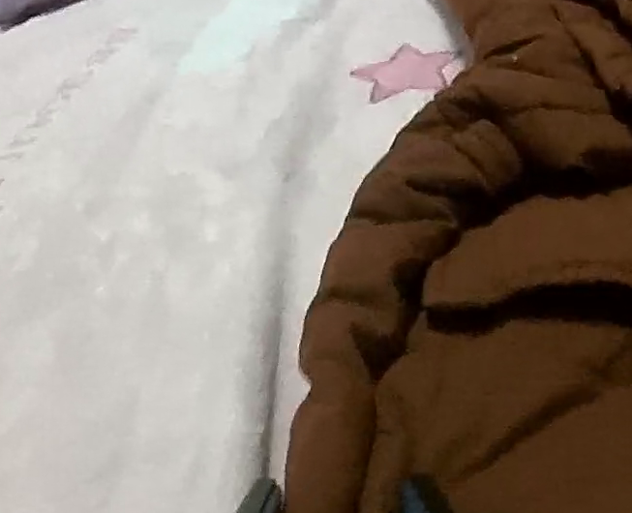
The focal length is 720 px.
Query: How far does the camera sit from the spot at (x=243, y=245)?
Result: Roughly 256 mm
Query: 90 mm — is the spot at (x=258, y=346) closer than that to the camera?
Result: Nope
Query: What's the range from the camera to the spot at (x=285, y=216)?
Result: Roughly 264 mm
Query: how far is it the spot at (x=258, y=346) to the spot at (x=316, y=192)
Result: Roughly 75 mm
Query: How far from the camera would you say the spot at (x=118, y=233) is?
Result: Roughly 286 mm
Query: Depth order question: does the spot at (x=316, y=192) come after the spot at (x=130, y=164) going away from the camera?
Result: Nope
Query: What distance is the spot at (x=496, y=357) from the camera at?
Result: Roughly 180 mm
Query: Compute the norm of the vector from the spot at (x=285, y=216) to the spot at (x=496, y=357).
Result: Roughly 109 mm
